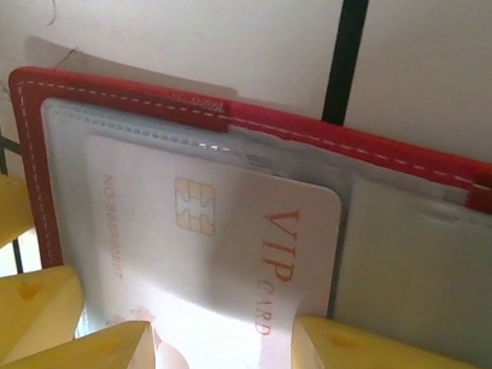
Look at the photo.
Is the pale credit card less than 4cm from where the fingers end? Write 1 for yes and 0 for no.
1
